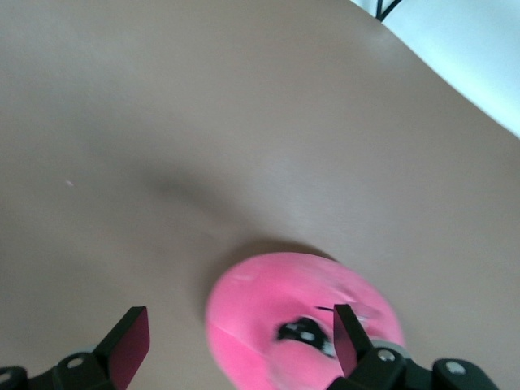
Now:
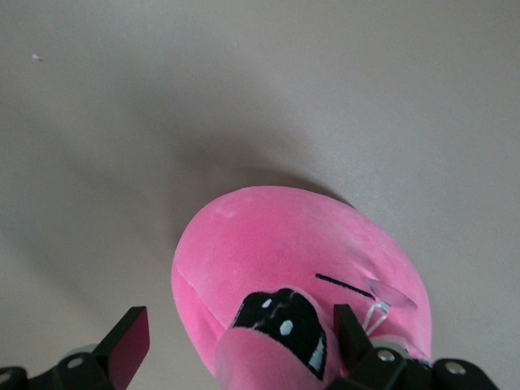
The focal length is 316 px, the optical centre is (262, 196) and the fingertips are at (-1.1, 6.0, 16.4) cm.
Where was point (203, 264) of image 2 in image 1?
[237, 316]
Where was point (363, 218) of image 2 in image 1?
[338, 265]
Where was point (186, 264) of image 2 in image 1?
[223, 320]
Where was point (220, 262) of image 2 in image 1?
[250, 312]
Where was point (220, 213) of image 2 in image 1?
[240, 278]
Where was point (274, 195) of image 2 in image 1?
[274, 259]
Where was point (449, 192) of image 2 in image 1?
[397, 238]
